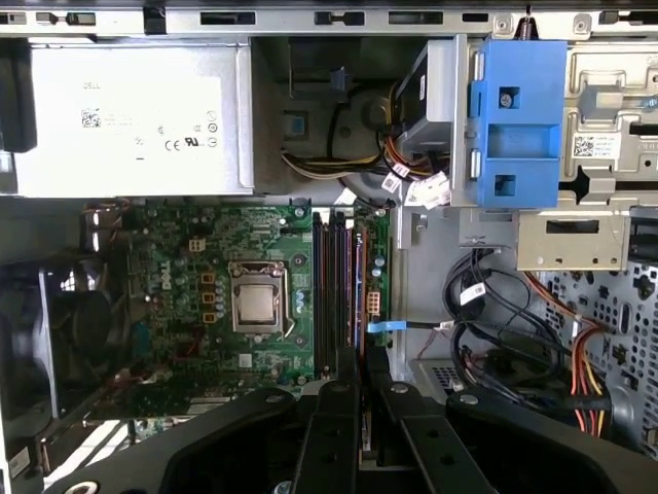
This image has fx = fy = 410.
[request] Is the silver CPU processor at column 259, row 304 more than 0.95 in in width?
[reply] Yes
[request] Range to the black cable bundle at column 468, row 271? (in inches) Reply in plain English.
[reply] From where the picture was taken, the black cable bundle at column 468, row 271 is about 14.7 in away.
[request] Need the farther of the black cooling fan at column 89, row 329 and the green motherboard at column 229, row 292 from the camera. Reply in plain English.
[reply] Between the green motherboard at column 229, row 292 and the black cooling fan at column 89, row 329, the one that lies farther from the camera is the green motherboard.
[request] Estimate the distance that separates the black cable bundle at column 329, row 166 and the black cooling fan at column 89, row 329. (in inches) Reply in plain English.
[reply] The segment joining the black cable bundle at column 329, row 166 and the black cooling fan at column 89, row 329 has a length of 8.7 in.
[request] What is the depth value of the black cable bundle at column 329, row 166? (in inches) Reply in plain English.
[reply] From the lens, the black cable bundle at column 329, row 166 is about 14.0 in away.
